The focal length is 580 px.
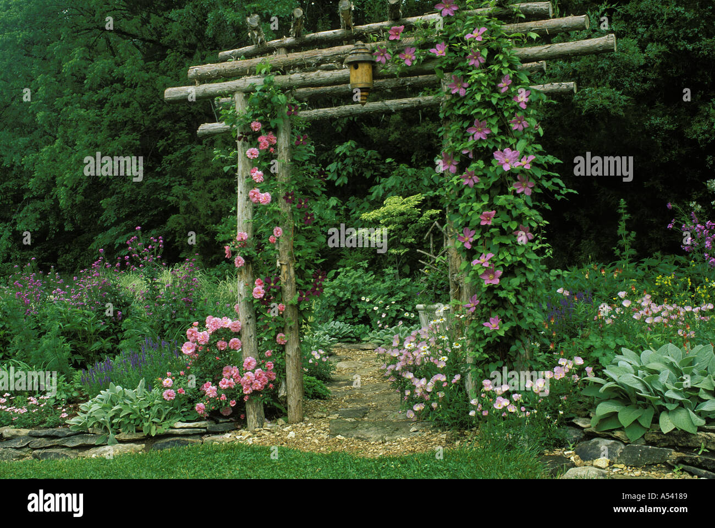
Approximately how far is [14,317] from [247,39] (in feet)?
30.5

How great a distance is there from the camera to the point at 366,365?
7.36 meters

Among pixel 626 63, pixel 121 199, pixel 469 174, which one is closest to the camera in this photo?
pixel 469 174

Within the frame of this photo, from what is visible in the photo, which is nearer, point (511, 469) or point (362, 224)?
point (511, 469)

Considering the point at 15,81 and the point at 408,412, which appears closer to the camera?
the point at 408,412

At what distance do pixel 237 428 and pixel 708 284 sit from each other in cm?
506

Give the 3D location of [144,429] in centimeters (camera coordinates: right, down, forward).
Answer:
(-179, 139, 489)

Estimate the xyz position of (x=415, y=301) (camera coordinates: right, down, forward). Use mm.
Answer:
(843, 552, 8461)

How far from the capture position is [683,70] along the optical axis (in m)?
9.19

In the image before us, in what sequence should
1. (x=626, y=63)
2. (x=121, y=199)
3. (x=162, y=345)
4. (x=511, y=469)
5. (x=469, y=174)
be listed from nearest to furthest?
1. (x=511, y=469)
2. (x=469, y=174)
3. (x=162, y=345)
4. (x=626, y=63)
5. (x=121, y=199)

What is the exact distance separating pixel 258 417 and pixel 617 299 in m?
3.76

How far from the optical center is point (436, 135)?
11047 mm

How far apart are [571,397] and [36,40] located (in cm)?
1782

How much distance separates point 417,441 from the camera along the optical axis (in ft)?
15.1

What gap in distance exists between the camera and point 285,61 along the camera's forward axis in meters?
5.32

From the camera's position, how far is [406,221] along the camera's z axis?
990 cm

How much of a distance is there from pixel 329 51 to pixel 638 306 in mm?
3662

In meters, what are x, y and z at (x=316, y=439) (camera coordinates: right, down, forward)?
(-0.34, 1.47, 4.90)

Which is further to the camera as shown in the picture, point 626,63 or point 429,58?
point 626,63

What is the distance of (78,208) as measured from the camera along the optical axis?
49.6 feet

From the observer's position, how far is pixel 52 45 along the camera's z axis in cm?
1556

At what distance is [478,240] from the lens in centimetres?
462

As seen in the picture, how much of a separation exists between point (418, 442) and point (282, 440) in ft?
3.77
